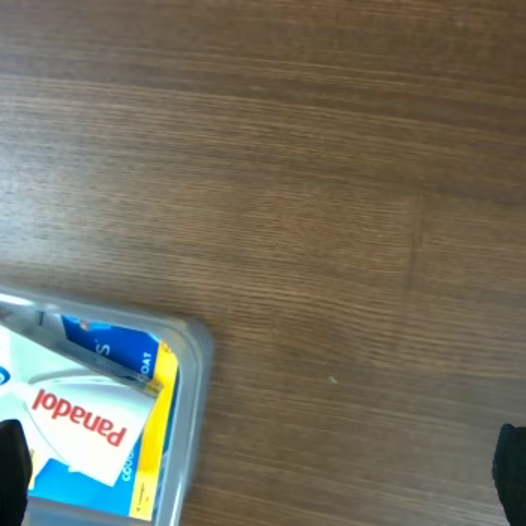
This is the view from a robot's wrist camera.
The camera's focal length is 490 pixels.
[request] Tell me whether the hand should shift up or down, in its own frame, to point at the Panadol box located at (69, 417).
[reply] Down.
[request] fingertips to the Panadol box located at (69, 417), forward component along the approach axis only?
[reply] 11.3 centimeters.
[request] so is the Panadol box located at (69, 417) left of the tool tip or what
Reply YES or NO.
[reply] YES.
